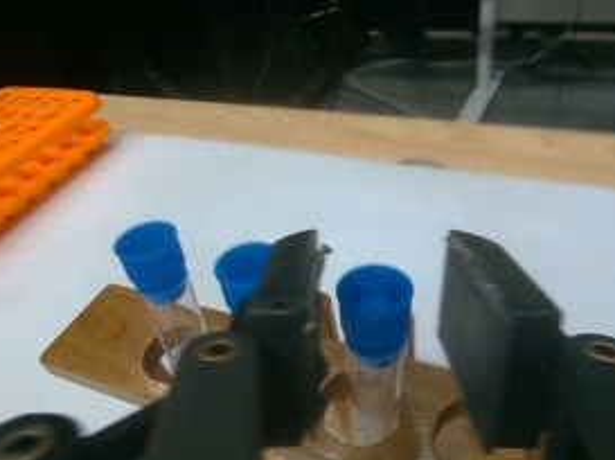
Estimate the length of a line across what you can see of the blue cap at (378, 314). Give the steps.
Real size ≈ 1.2 cm
Opposite edges: (341, 310), (408, 318)
Size in pixels = √((408 - 341)² + (318 - 310)²) = 67 px
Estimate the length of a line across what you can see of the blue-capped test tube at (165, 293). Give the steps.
Real size ≈ 1.3 cm
Opposite edges: (145, 303), (190, 283)
Size in pixels = √((190 - 145)² + (303 - 283)²) = 49 px
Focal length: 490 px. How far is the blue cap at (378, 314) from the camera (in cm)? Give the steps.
Depth = focal length · real size / size in pixels = 490 · 1.2 / 67 = 8.8 cm
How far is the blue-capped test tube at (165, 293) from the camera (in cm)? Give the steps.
Depth = focal length · real size / size in pixels = 490 · 1.3 / 49 = 13.0 cm
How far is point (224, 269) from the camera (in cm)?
9.3
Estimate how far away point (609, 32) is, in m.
1.786
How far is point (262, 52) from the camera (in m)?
1.496
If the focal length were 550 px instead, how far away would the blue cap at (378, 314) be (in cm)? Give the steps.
Depth = focal length · real size / size in pixels = 550 · 1.2 / 67 = 9.9 cm
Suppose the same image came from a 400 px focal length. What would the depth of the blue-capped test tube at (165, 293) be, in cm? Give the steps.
Depth = focal length · real size / size in pixels = 400 · 1.3 / 49 = 10.6 cm
